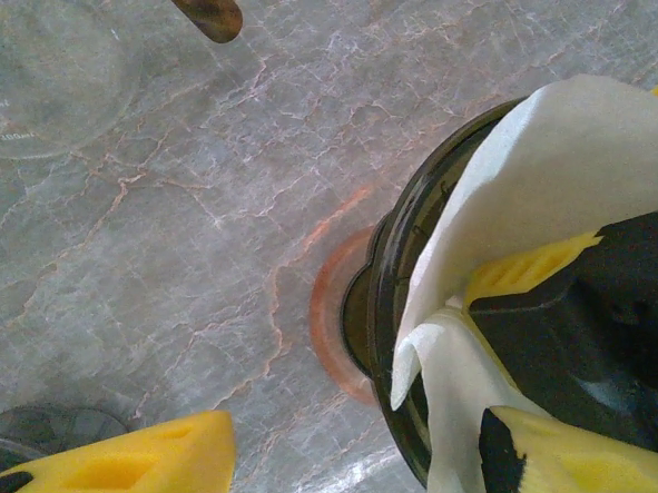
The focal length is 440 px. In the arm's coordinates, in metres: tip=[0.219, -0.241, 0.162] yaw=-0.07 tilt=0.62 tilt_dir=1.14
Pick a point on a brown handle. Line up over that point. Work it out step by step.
Brown handle: at (216, 17)
Going straight down, the gripper lands at: (294, 366)
Offset right in the image: about -0.041 m
Offset up in the image: about 0.168 m
Image right, in the arm's axes = (cos(yaw), sin(yaw)) = (cos(-0.07), sin(-0.07)) = (0.998, -0.070)
Image up, in the arm's axes = (-sin(yaw), cos(yaw)) = (0.070, 0.998)
Move = offset right * image right + offset up * image up = -0.041 * (0.998, -0.070) + 0.168 * (0.070, 0.998) = (-0.029, 0.171) m
New position = tip + move = (0.219, -0.241) + (-0.029, 0.171) = (0.190, -0.070) m
Length of the move = sqrt((-0.029)^2 + 0.171^2) = 0.173 m
Lined up already (within 0.02 m)? 0.173 >= 0.02, so no
